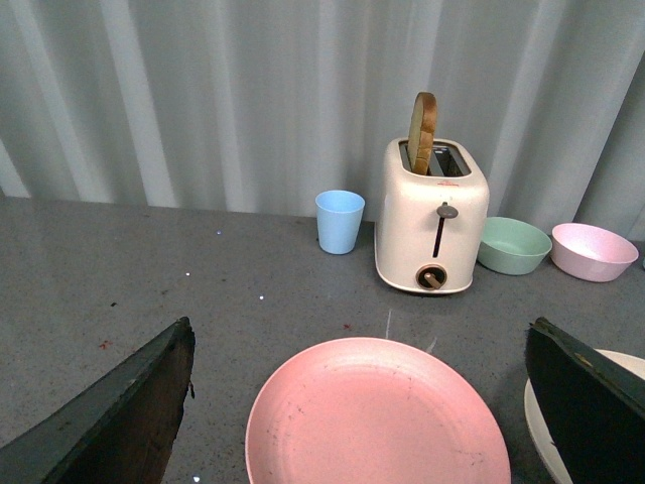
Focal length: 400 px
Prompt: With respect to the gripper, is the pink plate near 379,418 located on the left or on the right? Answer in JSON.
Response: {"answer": "right"}

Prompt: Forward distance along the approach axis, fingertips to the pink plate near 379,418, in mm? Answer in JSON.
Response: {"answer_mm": 183}

